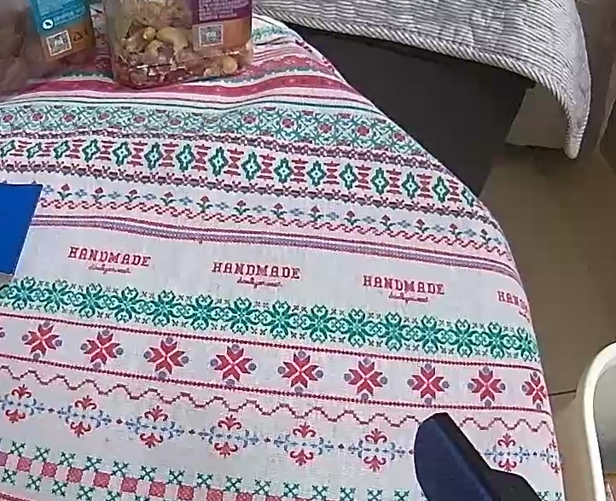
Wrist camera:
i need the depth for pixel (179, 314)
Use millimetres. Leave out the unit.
227

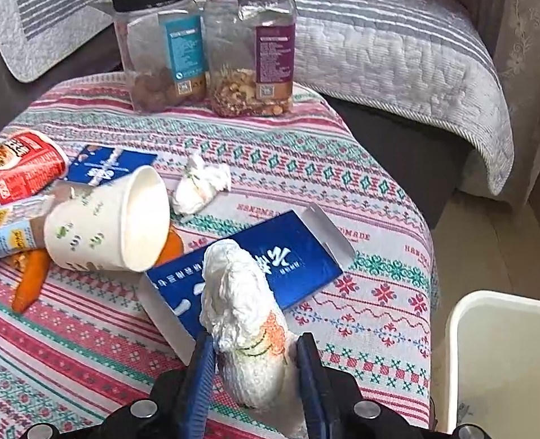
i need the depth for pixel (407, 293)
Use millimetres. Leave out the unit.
238

